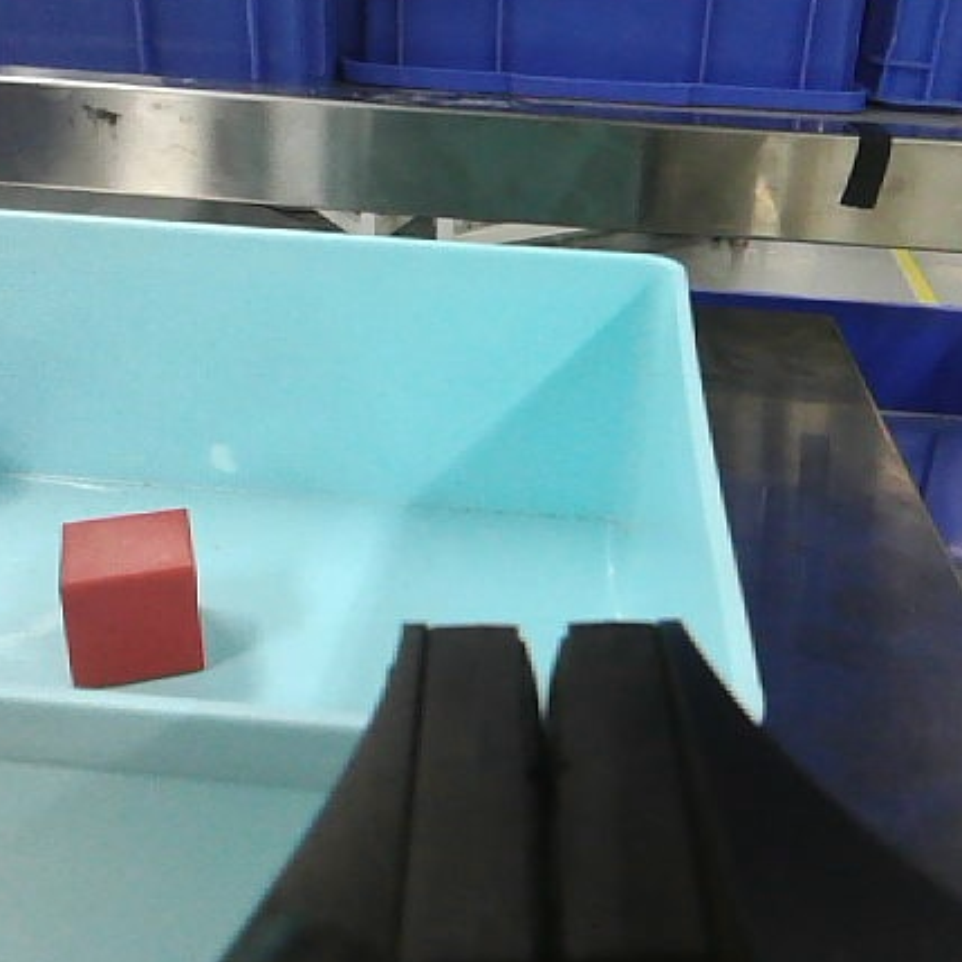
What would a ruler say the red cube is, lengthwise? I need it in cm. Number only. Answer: 4.6
